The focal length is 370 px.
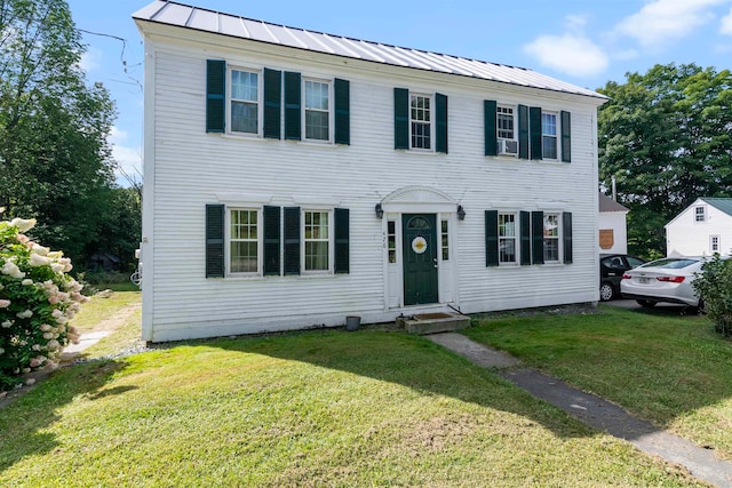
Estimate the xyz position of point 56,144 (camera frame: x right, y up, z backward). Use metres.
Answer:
(-16.11, 5.18, -19.28)

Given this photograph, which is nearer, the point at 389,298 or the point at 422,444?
the point at 422,444

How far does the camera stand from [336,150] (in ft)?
27.5

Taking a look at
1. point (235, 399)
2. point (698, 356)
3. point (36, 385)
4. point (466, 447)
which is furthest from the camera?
point (698, 356)

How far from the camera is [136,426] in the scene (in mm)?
3711

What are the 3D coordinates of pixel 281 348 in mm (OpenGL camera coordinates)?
(-1477, -1828, -6504)

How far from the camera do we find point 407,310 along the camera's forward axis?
29.6 feet

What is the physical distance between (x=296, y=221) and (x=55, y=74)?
69.8 ft

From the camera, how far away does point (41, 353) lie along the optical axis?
17.7ft

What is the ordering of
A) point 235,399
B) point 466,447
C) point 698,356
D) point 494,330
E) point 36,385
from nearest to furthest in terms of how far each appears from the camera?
1. point 466,447
2. point 235,399
3. point 36,385
4. point 698,356
5. point 494,330

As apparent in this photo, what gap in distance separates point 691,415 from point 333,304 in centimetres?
611

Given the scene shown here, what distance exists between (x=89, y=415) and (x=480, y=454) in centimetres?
407

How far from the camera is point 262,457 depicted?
3166mm

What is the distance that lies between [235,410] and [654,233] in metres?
37.2

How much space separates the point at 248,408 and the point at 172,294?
4.06 metres

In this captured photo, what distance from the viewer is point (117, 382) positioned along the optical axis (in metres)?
5.03

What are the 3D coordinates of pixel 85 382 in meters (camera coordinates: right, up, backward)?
(-3.86, -1.90, -5.09)

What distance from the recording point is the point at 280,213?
7.87 m

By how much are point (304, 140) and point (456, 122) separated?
13.2ft

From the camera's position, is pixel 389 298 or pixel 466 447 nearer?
pixel 466 447

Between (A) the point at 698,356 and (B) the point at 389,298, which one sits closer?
(A) the point at 698,356

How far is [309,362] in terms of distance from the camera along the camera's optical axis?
5.59m

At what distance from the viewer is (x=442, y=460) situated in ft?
10.4
